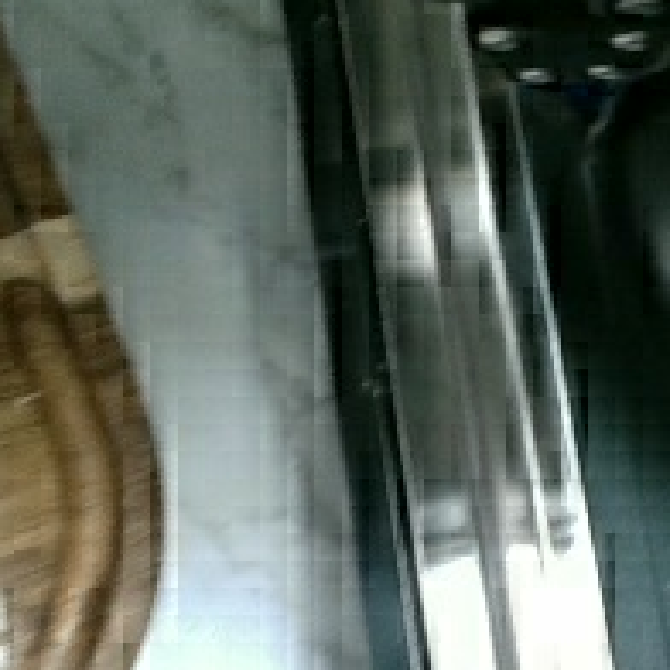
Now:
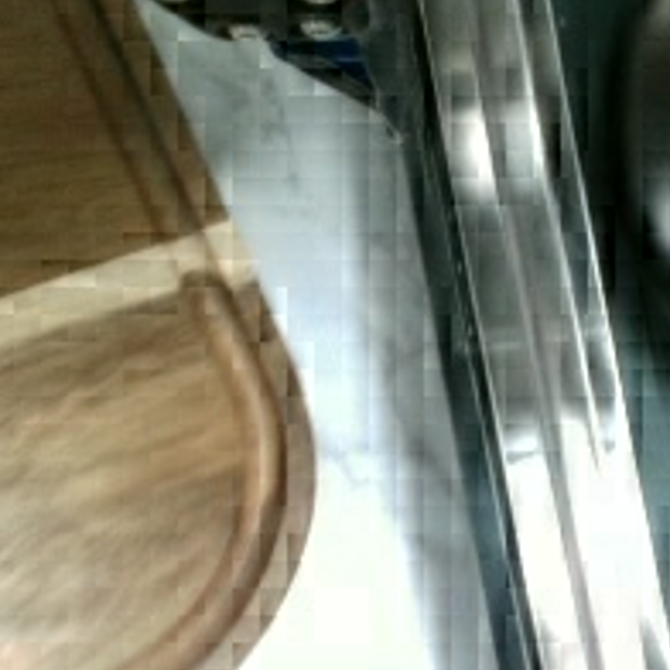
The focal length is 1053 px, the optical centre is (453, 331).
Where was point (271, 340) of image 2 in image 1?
[115, 372]
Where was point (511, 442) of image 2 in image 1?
[430, 522]
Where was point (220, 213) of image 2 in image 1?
[59, 207]
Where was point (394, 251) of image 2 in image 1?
[310, 274]
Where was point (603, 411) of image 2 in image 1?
[552, 486]
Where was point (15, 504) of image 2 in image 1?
out of view
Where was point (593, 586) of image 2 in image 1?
out of view
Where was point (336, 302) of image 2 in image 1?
[229, 333]
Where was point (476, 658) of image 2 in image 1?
out of view
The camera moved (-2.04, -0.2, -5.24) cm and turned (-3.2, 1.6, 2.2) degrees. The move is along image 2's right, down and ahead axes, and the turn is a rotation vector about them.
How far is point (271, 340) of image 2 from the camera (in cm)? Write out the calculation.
Same point in image 1: (115, 372)
Lens distortion: small
With the camera's turn undone = (115, 372) rotated by (3.2, -1.6, -2.2) degrees = (83, 327)
Shift in x = 83 − 271 = -188 px
Pixels from centre = 83 − 453 = -370 px
Depth = (focal length × move right − pixels from centre × move ahead) / shift = (1053 × (-2.04) − (-370) × (-5.24)) / (-188) = (-2148.12 − 1938.8) / (-188) = -4086.92 / (-188) = 21.7 cm
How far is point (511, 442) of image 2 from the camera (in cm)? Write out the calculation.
Same point in image 1: (430, 522)
Lens distortion: small
With the camera's turn undone = (430, 522) rotated by (3.2, -1.6, -2.2) degrees = (407, 463)
Shift in x = 407 − 511 = -104 px
Pixels from centre = 407 − 453 = -46 px
Depth = (focal length × move right − pixels from centre × move ahead) / shift = (1053 × (-2.04) − (-46) × (-5.24)) / (-104) = (-2148.12 − 241.04) / (-104) = -2389.16 / (-104) = 23.0 cm
